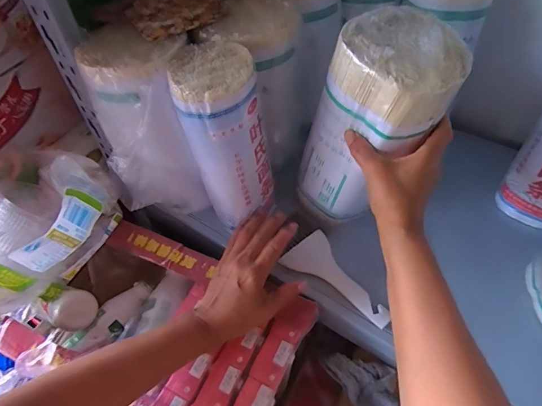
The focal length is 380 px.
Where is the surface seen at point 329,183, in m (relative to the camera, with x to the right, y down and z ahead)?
(0.072, -0.024, 0.465)

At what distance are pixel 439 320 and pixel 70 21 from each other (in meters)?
0.45

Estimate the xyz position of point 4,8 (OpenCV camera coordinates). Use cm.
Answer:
(-31.7, -23.2, 45.3)

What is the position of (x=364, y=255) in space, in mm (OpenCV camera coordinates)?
(121, 68, 488)

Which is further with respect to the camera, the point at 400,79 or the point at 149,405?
the point at 149,405

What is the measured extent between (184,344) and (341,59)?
12.08 inches

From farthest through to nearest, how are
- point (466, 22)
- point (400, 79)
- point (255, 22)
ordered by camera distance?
point (466, 22) → point (255, 22) → point (400, 79)

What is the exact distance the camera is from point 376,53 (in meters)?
0.34

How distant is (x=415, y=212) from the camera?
0.35m

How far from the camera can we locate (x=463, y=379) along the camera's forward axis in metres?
0.25

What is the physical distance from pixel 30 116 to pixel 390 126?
0.49 m

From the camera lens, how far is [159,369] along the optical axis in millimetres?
343

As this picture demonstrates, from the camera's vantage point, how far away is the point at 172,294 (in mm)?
498

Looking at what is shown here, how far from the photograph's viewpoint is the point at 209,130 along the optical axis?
1.204 ft

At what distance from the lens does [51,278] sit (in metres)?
0.45

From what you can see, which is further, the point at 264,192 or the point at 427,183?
the point at 264,192

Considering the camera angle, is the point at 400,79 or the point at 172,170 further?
the point at 172,170

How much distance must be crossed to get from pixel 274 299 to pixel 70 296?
10.02 inches

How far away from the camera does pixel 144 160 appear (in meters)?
0.40

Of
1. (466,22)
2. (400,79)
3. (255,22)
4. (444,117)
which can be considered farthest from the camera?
(466,22)

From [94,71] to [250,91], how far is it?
0.15 meters

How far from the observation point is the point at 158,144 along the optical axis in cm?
39.3

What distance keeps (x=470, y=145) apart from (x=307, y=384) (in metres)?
0.54
